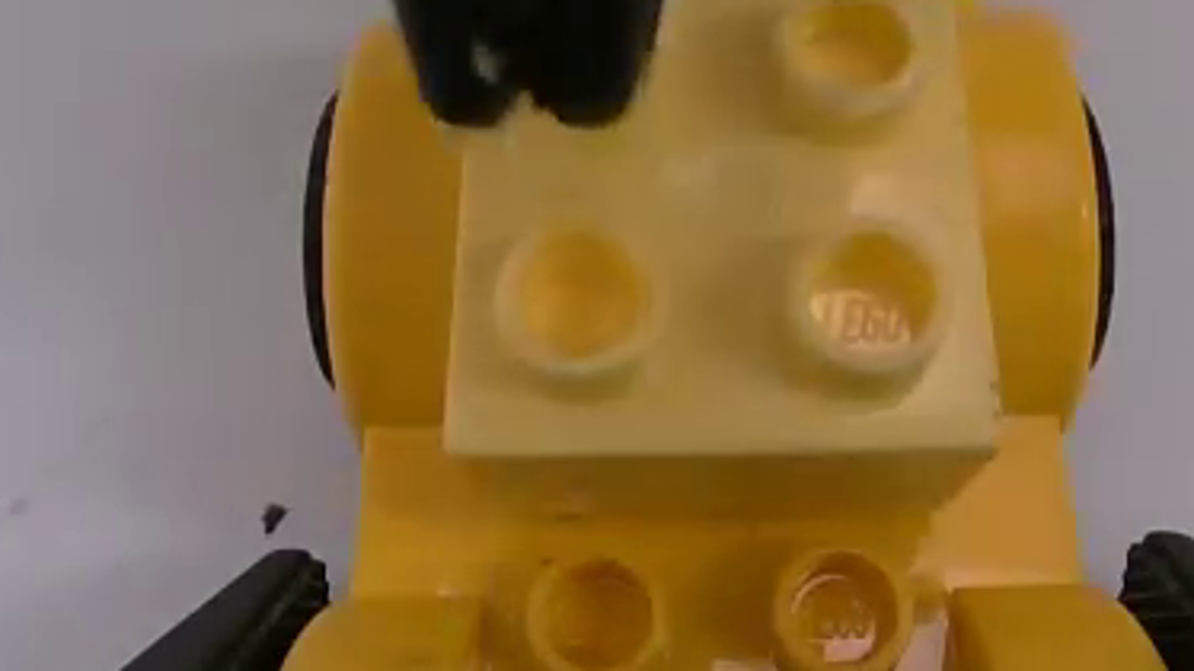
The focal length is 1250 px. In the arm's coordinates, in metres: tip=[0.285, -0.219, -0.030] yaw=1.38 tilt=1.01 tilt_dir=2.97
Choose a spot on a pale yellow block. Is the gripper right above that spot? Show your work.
Pale yellow block: at (723, 314)
Spot straight below the gripper: (726, 618)
Gap right in the image ≈ 0.001 m
Gap up in the image ≈ 0.011 m
Image right, in the arm's axes = (cos(yaw), sin(yaw)) = (cos(1.38), sin(1.38)) = (0.190, 0.982)
Image up, in the arm's axes = (-sin(yaw), cos(yaw)) = (-0.982, 0.190)
Move = gap right * image right + gap up * image up = 0.001 * (0.190, 0.982) + 0.011 * (-0.982, 0.190) = (-0.011, 0.003) m
Target = tip + move = (0.285, -0.219) + (-0.011, 0.003) = (0.274, -0.216) m
Length of the move = sqrt((-0.011)^2 + 0.003^2) = 0.011 m
Lined up (within 0.02 m)? 0.011 < 0.02, so yes
